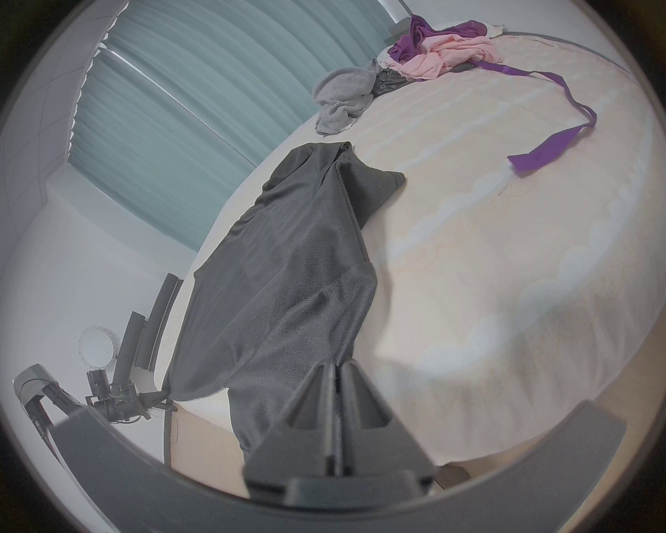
depth from camera for the spot at <354, 261>
[cm] Roughly is fine.
Answer: 12
Where along the depth axis is the spot at <435, 336>, counting from the camera? [cm] Roughly is fine.
Answer: 8
Is the spot at <367, 102> less than 10 cm from the camera? Reply YES or NO.
Answer: NO.
The spot at <468, 230> — depth? [cm] Roughly is fine.
Answer: 9
how far away is the spot at <235, 263> from the camera in this shot
[cm] Roughly is fine.
Answer: 31
